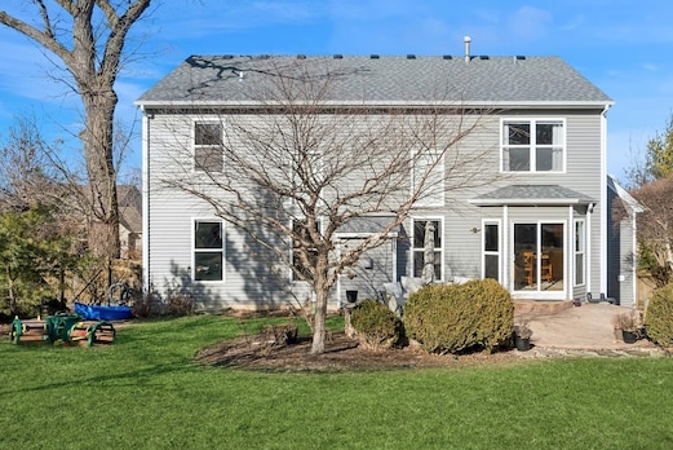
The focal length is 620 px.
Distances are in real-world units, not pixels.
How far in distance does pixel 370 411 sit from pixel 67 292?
479 inches

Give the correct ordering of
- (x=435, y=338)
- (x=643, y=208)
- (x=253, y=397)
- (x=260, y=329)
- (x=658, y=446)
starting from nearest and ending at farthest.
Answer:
(x=658, y=446) → (x=253, y=397) → (x=435, y=338) → (x=260, y=329) → (x=643, y=208)

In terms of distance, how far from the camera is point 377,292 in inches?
668

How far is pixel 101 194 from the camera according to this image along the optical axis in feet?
62.3

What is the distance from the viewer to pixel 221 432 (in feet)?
20.4

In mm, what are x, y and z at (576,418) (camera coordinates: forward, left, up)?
(6584, -2579, -2073)

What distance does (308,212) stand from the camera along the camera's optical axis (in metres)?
10.2

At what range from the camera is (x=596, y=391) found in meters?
7.68

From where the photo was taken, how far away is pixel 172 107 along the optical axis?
1702 centimetres

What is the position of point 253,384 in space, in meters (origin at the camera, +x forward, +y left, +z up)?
(8.23, 1.08, -2.09)

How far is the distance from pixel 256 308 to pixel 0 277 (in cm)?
626

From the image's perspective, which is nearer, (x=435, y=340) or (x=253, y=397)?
(x=253, y=397)

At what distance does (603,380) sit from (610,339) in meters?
3.68

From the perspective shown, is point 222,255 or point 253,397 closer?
point 253,397

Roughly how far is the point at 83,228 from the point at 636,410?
1766 cm

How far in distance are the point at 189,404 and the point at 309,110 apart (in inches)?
217

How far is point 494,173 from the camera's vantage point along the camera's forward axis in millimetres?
16914

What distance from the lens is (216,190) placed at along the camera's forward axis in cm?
1709

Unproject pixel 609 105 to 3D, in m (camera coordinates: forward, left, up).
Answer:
(16.64, -7.46, 3.27)

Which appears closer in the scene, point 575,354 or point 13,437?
point 13,437

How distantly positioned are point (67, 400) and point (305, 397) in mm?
2788

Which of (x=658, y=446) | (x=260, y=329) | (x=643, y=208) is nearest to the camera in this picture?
(x=658, y=446)

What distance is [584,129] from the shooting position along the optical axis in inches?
666
